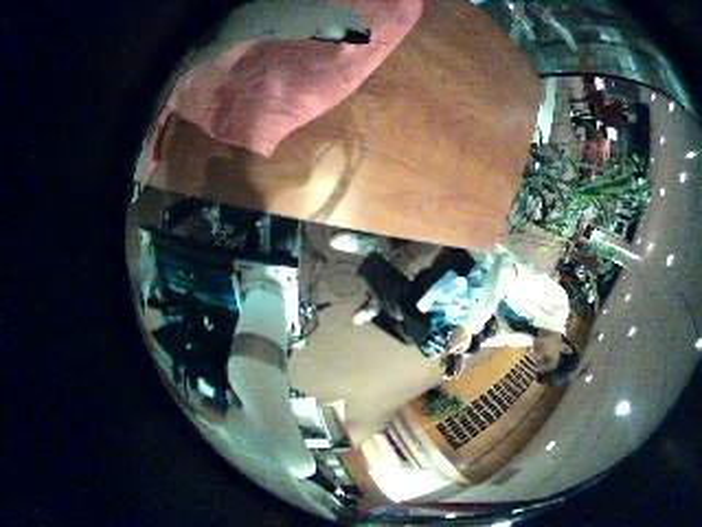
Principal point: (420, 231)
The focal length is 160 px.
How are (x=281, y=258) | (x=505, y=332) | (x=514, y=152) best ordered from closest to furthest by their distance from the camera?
(x=281, y=258), (x=514, y=152), (x=505, y=332)

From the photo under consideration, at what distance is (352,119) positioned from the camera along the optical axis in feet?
0.609

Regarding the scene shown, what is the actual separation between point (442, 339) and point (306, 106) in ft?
2.247

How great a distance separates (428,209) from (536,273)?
52.5 centimetres

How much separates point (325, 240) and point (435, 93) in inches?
37.82

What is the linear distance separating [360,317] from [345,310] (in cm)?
13.2

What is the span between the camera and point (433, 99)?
22.7 centimetres

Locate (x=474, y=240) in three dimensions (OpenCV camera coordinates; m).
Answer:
(0.134, 0.021, 0.400)

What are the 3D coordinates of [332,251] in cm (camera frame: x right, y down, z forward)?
(-55.7, 12.1, 95.2)

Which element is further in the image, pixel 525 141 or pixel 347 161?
pixel 525 141

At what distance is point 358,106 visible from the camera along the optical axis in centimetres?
18.2

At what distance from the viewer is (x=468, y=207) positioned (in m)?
0.349

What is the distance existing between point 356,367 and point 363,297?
1.019 m

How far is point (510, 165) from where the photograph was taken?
1.228 ft

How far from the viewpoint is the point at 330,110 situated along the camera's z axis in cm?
16.7

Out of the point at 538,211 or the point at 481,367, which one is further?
the point at 481,367

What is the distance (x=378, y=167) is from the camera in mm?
230

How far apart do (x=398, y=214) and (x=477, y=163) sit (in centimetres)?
19.7

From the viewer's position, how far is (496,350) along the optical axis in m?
3.449

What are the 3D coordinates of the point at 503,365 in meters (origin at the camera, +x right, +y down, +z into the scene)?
(2.116, 3.434, 3.198)

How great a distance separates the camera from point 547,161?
0.659 metres

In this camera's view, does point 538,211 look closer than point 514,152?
No

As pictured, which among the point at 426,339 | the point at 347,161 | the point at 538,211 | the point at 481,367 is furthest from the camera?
the point at 481,367
